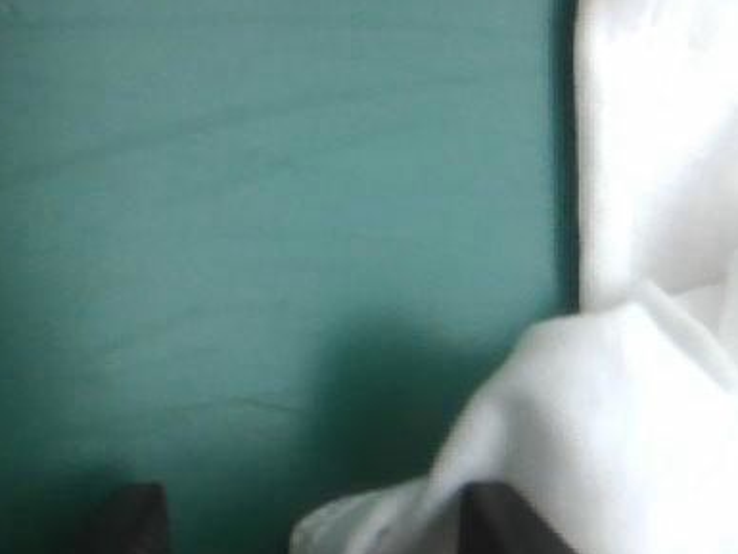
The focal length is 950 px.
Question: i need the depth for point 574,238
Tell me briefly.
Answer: The distance between the lens and point 574,238 is 6in.

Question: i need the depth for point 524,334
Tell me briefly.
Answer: The distance between the lens and point 524,334 is 6in.

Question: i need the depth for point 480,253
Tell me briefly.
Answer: The distance between the lens and point 480,253 is 6in.

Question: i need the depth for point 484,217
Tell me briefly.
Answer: The distance between the lens and point 484,217 is 6in.

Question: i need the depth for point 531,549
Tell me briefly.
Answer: The distance between the lens and point 531,549 is 4in.

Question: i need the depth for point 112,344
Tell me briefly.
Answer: The distance between the lens and point 112,344 is 5in.

